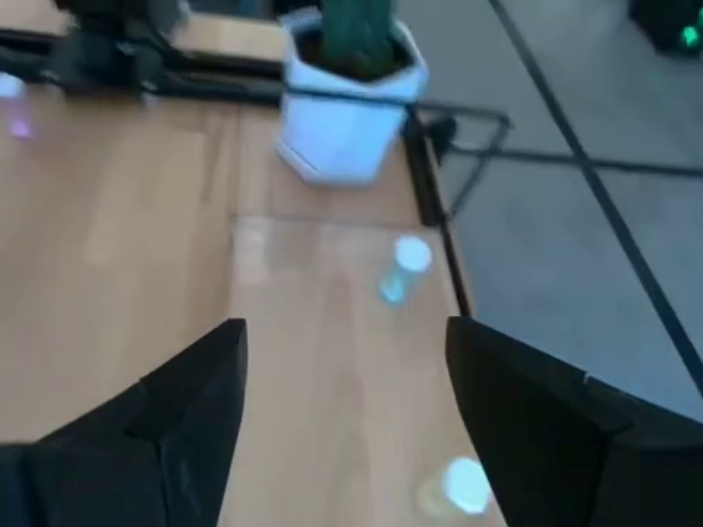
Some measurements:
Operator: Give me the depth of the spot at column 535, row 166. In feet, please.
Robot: about 6.6 ft
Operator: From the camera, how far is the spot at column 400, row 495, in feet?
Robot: about 1.1 ft
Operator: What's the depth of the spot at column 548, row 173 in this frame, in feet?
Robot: about 6.6 ft
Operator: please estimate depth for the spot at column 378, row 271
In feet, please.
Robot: about 1.4 ft
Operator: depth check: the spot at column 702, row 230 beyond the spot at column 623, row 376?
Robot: yes
